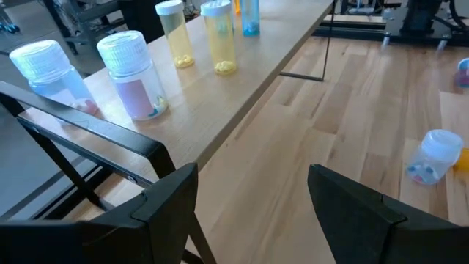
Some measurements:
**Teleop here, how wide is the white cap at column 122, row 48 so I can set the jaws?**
3.2 centimeters

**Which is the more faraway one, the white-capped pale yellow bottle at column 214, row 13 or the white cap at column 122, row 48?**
The white-capped pale yellow bottle

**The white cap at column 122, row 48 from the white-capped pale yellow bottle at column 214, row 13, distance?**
8.3 centimeters

